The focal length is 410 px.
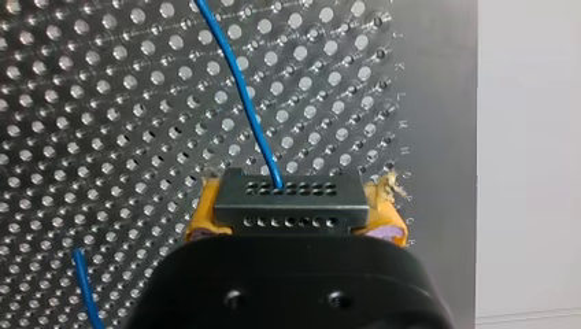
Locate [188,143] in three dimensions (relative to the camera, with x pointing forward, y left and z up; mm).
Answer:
(307, 75, 20)

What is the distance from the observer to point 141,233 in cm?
34.3

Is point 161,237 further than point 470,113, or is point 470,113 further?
point 161,237

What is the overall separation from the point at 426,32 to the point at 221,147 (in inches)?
6.36

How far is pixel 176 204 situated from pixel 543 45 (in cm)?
29.8

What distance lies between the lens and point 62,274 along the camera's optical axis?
366 millimetres

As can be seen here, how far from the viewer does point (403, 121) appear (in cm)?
29.0

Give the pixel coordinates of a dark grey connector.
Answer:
[288, 202]

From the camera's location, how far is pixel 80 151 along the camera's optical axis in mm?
314

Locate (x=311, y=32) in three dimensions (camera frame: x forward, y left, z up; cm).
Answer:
(26.8, -1.5, 9.0)

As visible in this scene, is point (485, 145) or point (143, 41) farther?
point (485, 145)

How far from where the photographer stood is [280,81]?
0.282 metres

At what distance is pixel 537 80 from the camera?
30.1 cm

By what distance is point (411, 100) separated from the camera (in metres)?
0.283

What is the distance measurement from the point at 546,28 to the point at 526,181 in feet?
0.390

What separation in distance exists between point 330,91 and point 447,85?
78 millimetres

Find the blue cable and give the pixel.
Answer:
[240, 89]

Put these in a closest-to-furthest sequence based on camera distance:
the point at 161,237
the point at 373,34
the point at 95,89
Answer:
1. the point at 373,34
2. the point at 95,89
3. the point at 161,237

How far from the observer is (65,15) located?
0.892 ft
